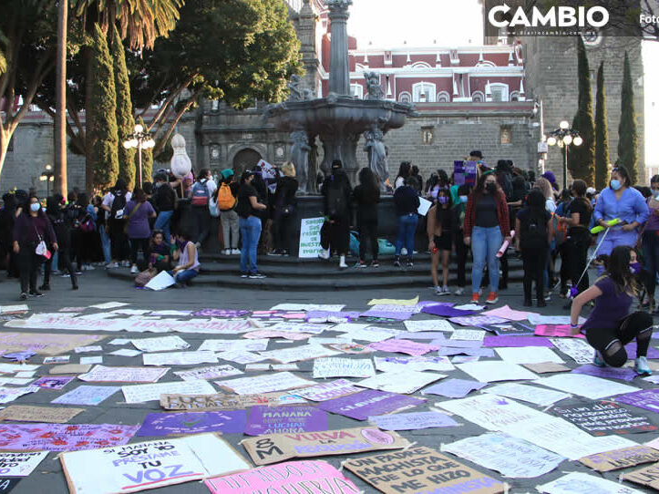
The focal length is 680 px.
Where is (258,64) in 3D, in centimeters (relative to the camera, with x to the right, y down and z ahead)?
(-287, -737, 2761)

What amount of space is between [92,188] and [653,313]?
19.3 meters

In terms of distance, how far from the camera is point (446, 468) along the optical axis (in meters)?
3.69

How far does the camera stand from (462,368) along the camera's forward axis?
5.95 m

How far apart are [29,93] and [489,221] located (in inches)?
757

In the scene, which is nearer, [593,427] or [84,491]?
[84,491]

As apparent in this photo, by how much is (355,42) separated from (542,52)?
18.6 metres

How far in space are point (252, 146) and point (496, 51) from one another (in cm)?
2344

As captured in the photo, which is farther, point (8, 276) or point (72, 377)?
point (8, 276)

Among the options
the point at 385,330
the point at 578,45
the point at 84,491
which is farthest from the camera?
the point at 578,45

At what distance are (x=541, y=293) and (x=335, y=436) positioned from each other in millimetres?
5651

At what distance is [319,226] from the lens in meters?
12.3

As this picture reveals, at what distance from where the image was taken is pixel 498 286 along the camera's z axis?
9.73 m

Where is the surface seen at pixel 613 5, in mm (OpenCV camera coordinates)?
(10859, -9207, 26119)

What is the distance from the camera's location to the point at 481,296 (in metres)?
9.93

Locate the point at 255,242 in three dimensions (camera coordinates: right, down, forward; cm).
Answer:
(-122, -7, 1131)

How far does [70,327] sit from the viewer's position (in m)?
8.12

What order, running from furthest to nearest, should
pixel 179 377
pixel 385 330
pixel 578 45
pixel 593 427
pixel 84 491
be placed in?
pixel 578 45 > pixel 385 330 > pixel 179 377 > pixel 593 427 > pixel 84 491

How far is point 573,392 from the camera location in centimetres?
516

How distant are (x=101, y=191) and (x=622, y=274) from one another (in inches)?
828

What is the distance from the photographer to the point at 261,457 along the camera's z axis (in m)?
3.87

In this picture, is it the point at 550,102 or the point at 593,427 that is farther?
the point at 550,102

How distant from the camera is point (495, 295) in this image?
30.9 ft
